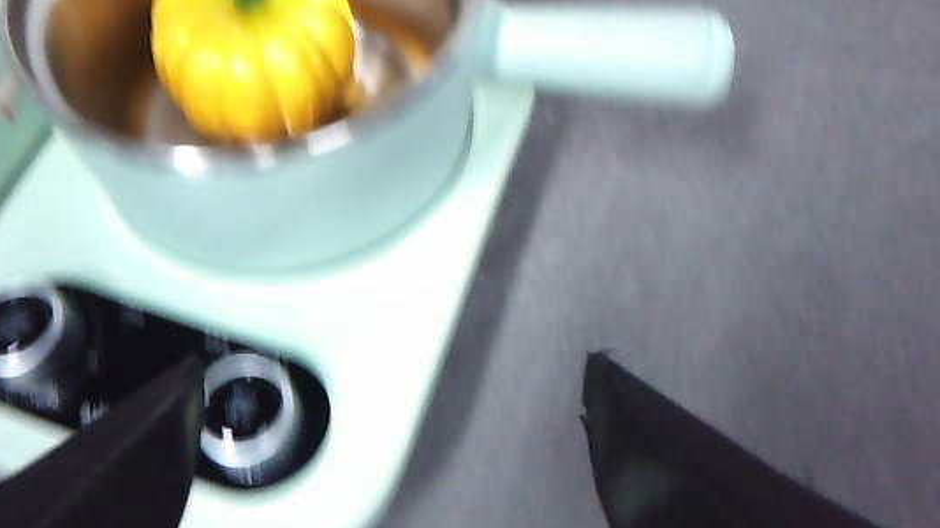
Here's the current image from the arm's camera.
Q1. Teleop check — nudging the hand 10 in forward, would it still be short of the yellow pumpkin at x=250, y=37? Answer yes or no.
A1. no

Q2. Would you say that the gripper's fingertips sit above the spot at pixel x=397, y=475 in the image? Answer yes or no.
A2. Yes.

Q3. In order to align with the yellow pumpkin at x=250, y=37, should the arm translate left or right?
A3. The yellow pumpkin at x=250, y=37? left.

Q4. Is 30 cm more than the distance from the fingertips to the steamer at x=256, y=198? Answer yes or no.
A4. yes

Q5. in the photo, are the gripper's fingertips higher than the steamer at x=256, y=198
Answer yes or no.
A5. No.

